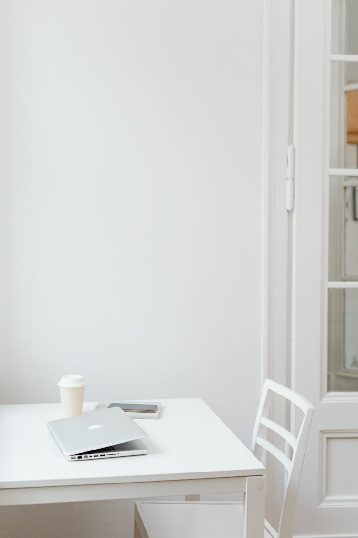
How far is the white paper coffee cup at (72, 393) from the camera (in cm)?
161.6
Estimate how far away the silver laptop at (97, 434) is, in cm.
136.6
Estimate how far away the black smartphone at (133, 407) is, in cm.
170.7
